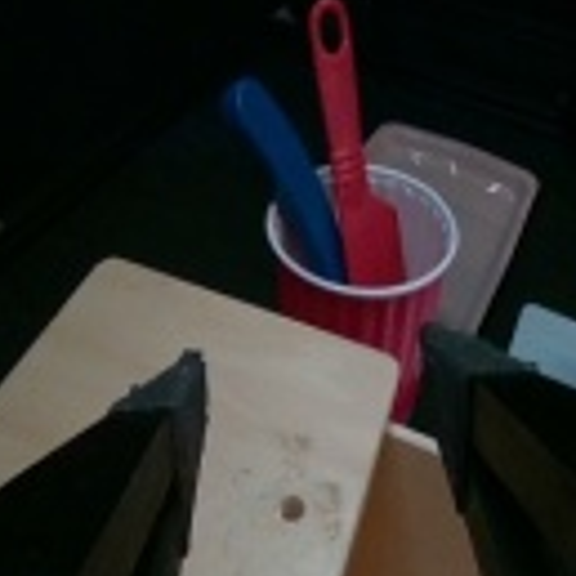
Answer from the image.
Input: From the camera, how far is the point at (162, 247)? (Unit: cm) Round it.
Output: 52
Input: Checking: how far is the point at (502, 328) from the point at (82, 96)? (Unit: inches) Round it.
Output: 14
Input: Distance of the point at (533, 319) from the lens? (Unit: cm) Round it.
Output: 48
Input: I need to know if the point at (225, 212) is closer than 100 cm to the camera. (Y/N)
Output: Y
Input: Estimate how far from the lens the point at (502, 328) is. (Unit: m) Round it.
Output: 0.48
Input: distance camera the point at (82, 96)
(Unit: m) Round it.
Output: 0.56
